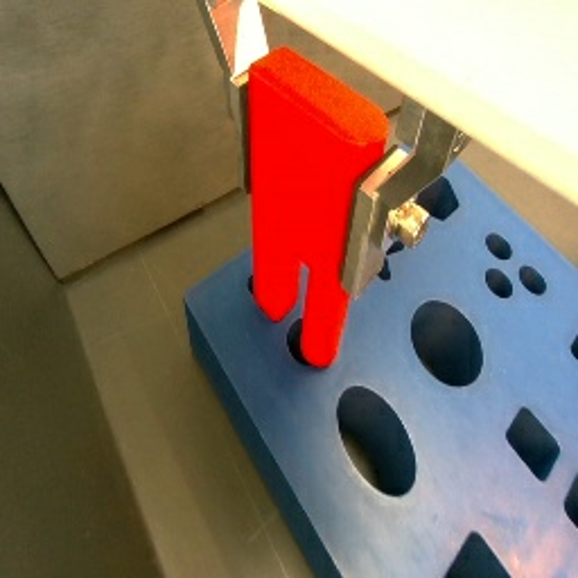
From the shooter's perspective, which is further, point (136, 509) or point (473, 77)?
point (136, 509)

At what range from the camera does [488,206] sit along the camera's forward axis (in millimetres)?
261

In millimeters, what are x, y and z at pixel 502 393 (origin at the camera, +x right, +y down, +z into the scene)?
(121, 42, 193)

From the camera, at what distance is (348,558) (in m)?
0.15

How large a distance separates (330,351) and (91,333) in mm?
164

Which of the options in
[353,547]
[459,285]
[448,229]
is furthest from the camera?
[448,229]

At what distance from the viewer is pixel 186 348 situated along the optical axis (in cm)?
23.8

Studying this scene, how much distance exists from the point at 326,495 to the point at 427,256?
136mm

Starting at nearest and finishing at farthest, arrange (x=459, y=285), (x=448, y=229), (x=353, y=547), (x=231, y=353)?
1. (x=353, y=547)
2. (x=231, y=353)
3. (x=459, y=285)
4. (x=448, y=229)

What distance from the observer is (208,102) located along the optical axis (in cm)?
28.0

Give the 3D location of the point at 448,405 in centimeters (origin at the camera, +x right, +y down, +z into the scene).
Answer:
(8.8, 4.5, 18.6)

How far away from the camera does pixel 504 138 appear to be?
66 millimetres

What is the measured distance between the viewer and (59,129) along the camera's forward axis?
23.2 cm

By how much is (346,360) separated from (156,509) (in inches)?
4.76

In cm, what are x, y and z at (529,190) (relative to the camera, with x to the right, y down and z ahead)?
(25.3, -7.7, 35.7)

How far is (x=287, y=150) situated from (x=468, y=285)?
155mm

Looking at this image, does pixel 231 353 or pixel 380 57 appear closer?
pixel 380 57

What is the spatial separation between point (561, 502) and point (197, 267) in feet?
0.79

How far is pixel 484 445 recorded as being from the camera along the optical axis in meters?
0.18

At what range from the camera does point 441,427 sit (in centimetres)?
18.0

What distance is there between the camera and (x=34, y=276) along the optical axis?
0.702ft

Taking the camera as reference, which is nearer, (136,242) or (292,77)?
(292,77)

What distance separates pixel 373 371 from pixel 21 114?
24.5 centimetres
